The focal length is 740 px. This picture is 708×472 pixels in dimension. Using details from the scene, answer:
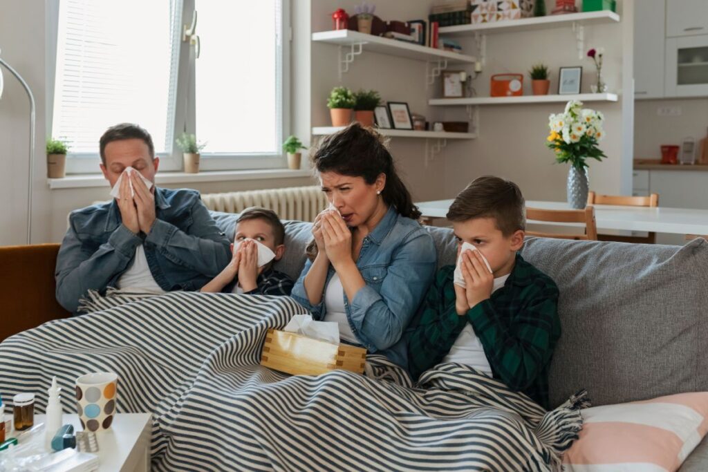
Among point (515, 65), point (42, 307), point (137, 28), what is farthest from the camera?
point (515, 65)

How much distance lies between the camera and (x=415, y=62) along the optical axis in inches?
211

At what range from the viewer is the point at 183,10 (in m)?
3.82

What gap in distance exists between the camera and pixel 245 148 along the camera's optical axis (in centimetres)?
431

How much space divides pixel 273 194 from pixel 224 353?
2312 millimetres

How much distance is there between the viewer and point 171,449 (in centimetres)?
147

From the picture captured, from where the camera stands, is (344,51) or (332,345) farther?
(344,51)

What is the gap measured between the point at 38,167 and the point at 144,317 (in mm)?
1494

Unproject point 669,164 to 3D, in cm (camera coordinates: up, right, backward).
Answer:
(60, 265, -616)

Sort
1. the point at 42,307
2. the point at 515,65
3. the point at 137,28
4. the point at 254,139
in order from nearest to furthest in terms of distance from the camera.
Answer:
the point at 42,307
the point at 137,28
the point at 254,139
the point at 515,65

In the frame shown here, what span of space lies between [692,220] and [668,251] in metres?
1.73

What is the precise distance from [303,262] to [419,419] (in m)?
0.95

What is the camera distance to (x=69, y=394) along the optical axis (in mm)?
1630

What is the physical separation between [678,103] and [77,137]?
5033mm

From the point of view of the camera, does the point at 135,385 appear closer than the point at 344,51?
Yes

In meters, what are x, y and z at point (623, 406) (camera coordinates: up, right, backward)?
(-0.35, 0.55, -1.51)

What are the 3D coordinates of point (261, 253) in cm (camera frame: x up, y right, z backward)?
(-5, -28, -220)

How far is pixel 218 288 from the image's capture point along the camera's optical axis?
7.19ft

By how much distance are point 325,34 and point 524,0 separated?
5.16ft

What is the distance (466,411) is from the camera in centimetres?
150

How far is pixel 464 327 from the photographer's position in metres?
1.70

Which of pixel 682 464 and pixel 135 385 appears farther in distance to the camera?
pixel 135 385

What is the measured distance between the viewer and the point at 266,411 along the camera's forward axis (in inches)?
55.4
